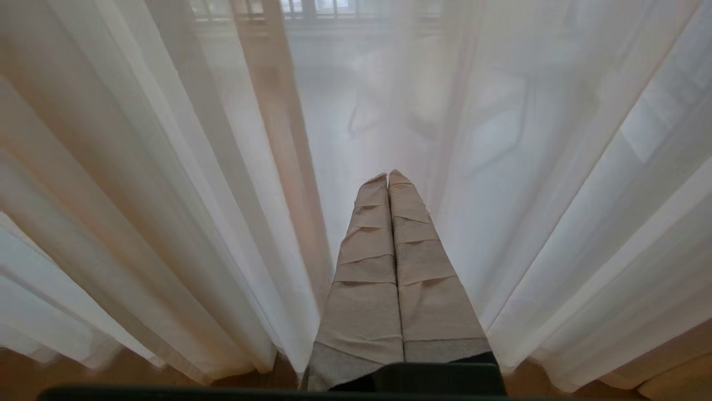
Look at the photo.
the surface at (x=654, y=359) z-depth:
876 millimetres
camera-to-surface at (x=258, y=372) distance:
1068 millimetres
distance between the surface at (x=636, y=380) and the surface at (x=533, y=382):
256 millimetres
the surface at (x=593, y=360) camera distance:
911 millimetres
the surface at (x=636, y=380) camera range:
959 millimetres
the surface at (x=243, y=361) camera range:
1052 millimetres
